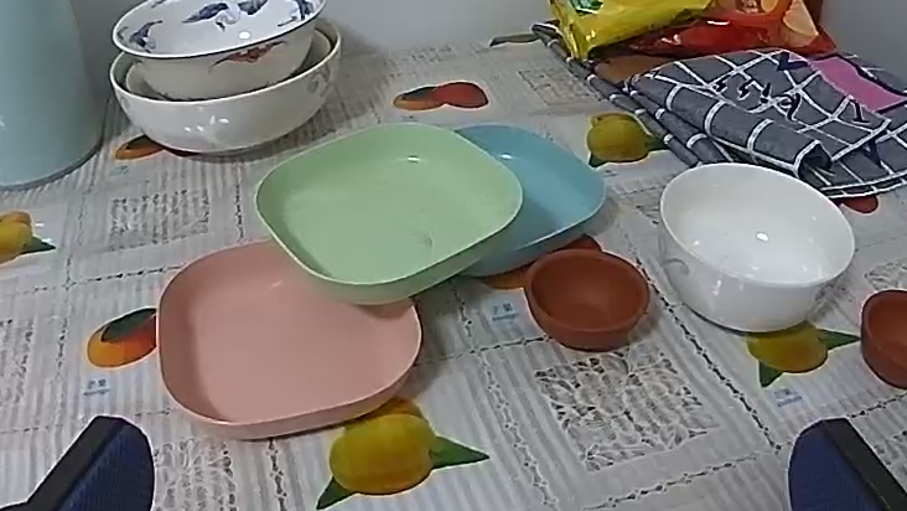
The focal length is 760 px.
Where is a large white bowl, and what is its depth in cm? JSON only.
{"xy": [234, 53], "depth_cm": 52.8}
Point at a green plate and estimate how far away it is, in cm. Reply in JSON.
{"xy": [385, 210], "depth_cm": 47.4}
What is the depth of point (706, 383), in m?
0.40
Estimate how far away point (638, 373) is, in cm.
41.1
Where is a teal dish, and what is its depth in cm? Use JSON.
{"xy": [558, 187], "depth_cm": 53.6}
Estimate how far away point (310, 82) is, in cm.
56.2
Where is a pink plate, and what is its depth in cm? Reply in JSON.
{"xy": [262, 355], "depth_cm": 41.0}
